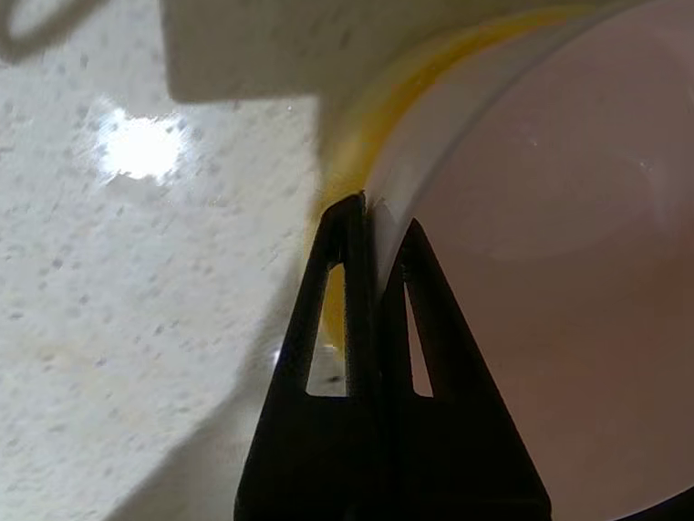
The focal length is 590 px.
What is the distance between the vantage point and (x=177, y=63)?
0.553ft

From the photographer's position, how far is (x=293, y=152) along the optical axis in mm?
190

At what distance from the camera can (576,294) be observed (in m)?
0.194

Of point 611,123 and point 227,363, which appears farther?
point 227,363

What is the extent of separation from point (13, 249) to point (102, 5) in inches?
3.34

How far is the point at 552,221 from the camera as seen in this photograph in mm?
190

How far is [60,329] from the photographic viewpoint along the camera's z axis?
206mm

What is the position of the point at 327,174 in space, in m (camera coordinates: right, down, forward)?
(-0.007, -0.028, 0.196)

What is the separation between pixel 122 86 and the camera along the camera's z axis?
169 mm

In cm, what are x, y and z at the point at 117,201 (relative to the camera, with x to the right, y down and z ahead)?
(-7.4, -1.9, 18.6)

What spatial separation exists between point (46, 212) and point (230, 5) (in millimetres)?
87

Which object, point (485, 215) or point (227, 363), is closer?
point (485, 215)

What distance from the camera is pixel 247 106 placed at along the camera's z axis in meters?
0.179

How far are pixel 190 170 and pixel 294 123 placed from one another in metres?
0.036

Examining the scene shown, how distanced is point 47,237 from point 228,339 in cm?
7.4

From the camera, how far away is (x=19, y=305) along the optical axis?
19.8cm

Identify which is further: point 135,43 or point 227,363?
point 227,363

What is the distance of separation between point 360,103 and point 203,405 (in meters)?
0.134

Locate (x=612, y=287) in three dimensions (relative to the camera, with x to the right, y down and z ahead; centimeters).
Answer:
(8.3, 0.9, 19.3)

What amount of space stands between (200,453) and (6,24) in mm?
178

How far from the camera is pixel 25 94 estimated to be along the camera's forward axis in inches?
6.46
